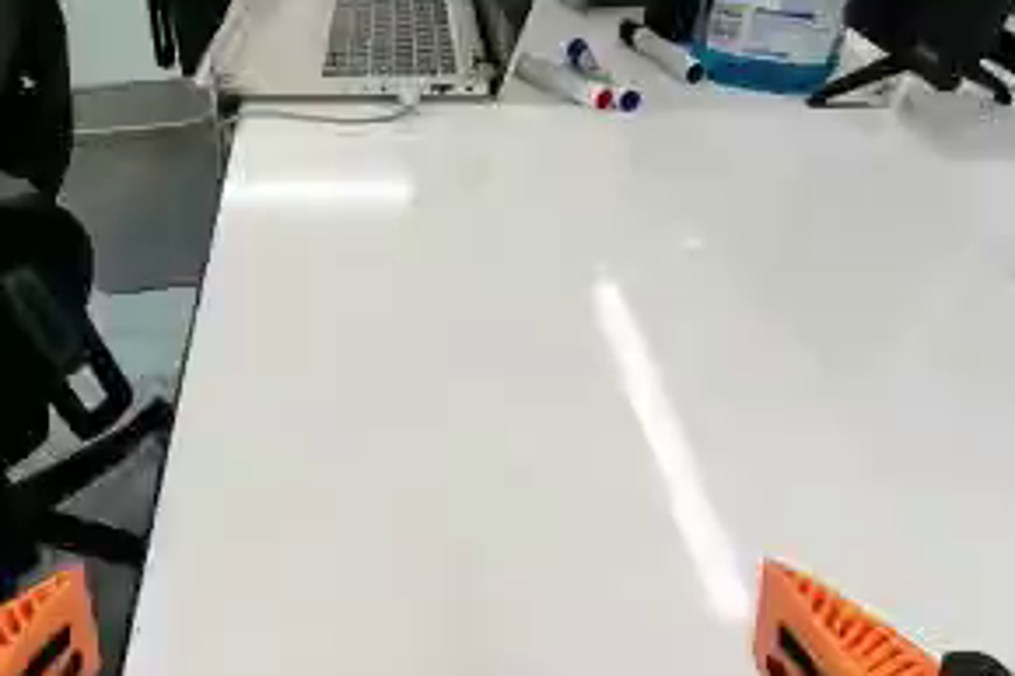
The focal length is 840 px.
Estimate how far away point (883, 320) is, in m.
0.409
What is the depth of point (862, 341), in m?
0.395
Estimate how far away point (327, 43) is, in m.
0.680
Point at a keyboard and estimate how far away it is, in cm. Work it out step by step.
Location: (386, 26)
Opposite edges: (334, 28), (449, 28)
Apparent span = 449 - 334 = 115 px
Physical span ≈ 9.8 cm
Depth = focal length · physical span / apparent span = 840 · 9.8 / 115 = 71.6 cm
